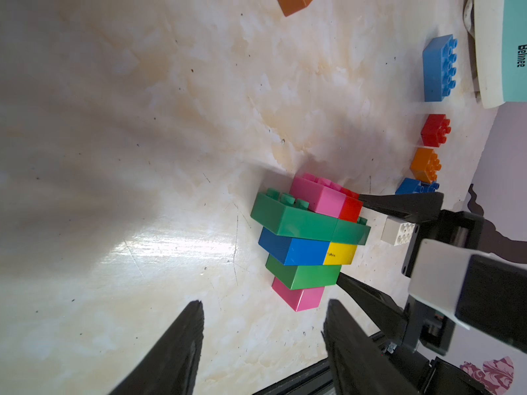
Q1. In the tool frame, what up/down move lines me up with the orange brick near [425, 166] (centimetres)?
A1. For the arm to point straight at the orange brick near [425, 166], its up/down shift in gripper coordinates is 2.4 cm down.

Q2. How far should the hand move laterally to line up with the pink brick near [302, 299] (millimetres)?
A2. Lining my fingers up with the pink brick near [302, 299] takes a sideways move of 33 mm to the right.

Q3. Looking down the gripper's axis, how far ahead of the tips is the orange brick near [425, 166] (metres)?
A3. Along the gripper's pointing direction, the orange brick near [425, 166] lies ahead of the fingertips by 0.226 m.

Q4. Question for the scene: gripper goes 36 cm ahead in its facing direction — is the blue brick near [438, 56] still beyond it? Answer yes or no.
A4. no

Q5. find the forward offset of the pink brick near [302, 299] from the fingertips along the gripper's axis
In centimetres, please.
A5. Only counting the approach direction, the pink brick near [302, 299] is forward of the fingertip plane by 6.0 cm.

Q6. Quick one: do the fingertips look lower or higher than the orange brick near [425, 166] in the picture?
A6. In the picture, the fingertips appear lower than the orange brick near [425, 166].

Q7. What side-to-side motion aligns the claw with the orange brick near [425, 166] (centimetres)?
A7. I need to move sideways to line up with the orange brick near [425, 166], and the move is 22.8 cm to the right.

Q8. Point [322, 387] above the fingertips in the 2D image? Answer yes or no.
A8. No.

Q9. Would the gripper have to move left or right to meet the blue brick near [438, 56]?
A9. For alignment with the blue brick near [438, 56], the direction of travel is right.

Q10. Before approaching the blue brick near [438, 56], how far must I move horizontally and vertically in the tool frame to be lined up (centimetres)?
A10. The sideways and vertical offset from the gripper's axis to the blue brick near [438, 56] is 20.4 cm to the right and 10.1 cm up.

